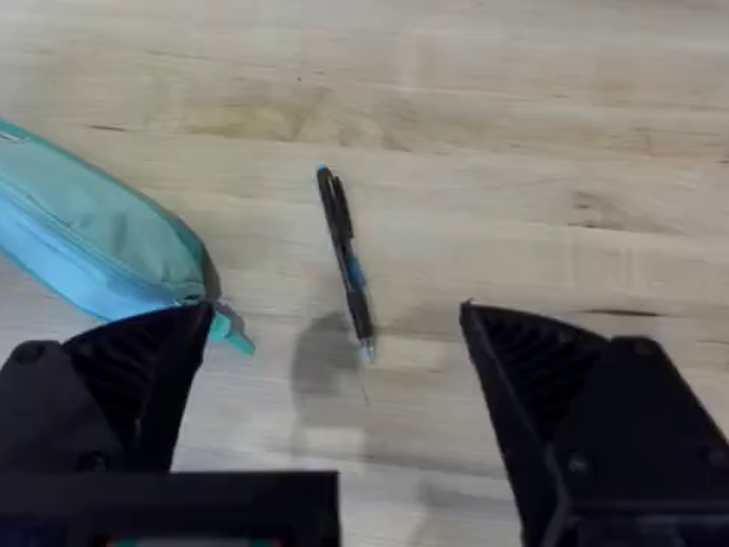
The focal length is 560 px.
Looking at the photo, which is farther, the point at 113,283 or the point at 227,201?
the point at 227,201

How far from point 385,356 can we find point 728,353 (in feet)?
0.77

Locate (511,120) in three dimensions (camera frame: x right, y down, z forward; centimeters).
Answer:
(10.8, -11.3, 41.8)

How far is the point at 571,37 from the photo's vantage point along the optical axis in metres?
0.42

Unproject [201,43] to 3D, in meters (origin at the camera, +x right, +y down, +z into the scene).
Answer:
(-0.129, -0.182, 0.430)

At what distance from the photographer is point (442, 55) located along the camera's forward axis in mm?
425

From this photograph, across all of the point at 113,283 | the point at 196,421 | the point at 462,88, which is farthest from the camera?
the point at 462,88

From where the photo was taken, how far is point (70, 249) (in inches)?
12.49

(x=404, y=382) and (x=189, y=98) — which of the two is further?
(x=189, y=98)

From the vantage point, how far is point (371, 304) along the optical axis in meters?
0.40

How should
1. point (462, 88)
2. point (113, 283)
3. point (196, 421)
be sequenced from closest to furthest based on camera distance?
point (113, 283) → point (196, 421) → point (462, 88)

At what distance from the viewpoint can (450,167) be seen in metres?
0.41

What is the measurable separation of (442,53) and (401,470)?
1.009ft

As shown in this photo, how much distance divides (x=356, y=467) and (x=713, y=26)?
414 mm

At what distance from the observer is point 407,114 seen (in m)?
0.42

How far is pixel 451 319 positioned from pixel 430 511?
132 mm

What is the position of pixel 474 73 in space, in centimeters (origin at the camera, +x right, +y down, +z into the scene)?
(8.3, -15.1, 42.3)

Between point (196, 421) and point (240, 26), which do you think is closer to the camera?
point (196, 421)

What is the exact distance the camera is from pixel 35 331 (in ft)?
1.32

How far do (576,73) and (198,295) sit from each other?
1.051 ft

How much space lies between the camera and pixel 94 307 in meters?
0.34

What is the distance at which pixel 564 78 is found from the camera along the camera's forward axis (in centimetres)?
42.1

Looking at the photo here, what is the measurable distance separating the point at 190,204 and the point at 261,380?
143 millimetres
